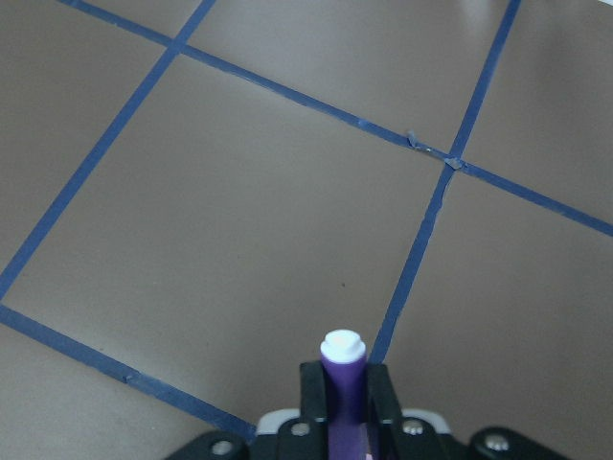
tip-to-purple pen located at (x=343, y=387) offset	0.1 inches to the left, 0.5 inches up, 0.9 inches back
